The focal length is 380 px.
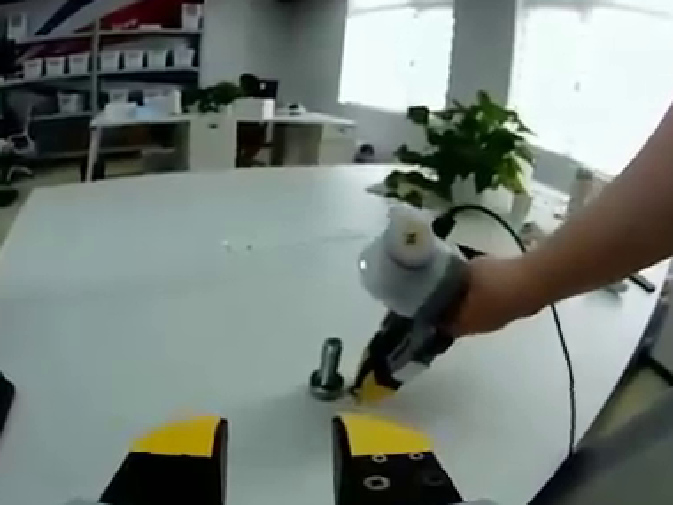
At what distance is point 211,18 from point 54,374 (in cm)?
562.1

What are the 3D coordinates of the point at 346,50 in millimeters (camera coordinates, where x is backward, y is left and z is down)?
(-4141, -200, -2462)

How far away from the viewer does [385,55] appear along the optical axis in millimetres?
3640

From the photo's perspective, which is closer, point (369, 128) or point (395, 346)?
point (395, 346)

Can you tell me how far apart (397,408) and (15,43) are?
421.0cm

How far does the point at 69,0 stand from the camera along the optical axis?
3.381m

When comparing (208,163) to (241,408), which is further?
(208,163)

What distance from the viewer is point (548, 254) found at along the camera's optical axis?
0.268m

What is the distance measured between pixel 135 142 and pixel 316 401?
4749 mm

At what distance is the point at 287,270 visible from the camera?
1.997 feet

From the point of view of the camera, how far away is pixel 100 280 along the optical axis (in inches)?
19.19

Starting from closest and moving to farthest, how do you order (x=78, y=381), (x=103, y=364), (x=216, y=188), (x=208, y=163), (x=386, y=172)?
(x=78, y=381), (x=103, y=364), (x=216, y=188), (x=386, y=172), (x=208, y=163)

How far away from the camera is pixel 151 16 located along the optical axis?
13.506ft

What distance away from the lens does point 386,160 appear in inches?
151.32

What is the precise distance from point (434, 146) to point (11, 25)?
5.708 metres

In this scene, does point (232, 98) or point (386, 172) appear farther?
point (232, 98)

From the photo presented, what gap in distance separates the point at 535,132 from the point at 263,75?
13.767 ft

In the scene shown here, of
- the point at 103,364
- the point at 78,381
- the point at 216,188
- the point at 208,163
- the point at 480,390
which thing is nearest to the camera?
the point at 78,381

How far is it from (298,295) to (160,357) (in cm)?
22.7

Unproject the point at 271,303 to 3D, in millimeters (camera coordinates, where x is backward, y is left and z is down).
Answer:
(-513, 89, 72)

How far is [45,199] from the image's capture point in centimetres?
77.0

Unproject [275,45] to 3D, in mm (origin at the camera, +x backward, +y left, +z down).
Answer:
(-5127, 834, -3212)

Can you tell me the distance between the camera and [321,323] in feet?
1.603
